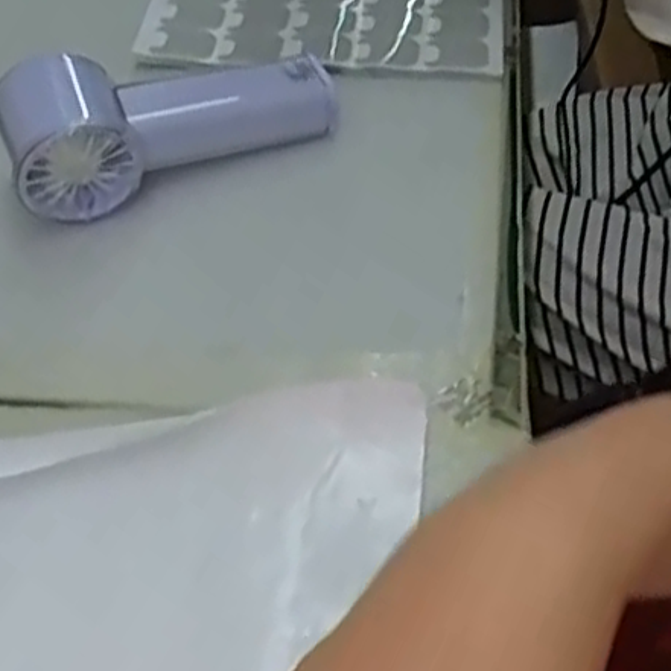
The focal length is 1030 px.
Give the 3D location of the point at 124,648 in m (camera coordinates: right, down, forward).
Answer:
(-0.068, 0.101, 0.349)

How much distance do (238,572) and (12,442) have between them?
0.104 m

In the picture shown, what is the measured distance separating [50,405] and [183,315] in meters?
0.071

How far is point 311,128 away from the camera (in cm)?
49.7

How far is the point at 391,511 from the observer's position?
0.373 metres

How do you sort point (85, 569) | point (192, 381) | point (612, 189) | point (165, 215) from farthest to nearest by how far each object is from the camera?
point (612, 189) > point (165, 215) > point (192, 381) > point (85, 569)

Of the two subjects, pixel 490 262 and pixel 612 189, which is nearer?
pixel 490 262

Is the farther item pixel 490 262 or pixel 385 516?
pixel 490 262

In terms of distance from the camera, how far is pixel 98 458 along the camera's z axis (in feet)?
1.247

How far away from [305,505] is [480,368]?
95 mm

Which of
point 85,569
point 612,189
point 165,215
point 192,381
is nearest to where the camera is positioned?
point 85,569

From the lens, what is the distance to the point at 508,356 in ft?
1.383

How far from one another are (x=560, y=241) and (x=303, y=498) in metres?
0.385

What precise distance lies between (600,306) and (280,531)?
398mm

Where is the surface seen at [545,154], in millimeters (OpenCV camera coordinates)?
(174, -150, 841)

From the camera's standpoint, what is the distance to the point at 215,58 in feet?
1.804

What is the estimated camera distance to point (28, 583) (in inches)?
14.18

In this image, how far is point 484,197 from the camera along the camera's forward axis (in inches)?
19.13

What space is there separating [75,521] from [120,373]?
0.243ft

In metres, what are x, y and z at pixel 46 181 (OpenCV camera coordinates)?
(-0.128, -0.069, 0.466)

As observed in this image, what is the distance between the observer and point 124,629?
35.2 cm

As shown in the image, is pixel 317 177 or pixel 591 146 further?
pixel 591 146

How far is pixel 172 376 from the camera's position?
0.423 metres
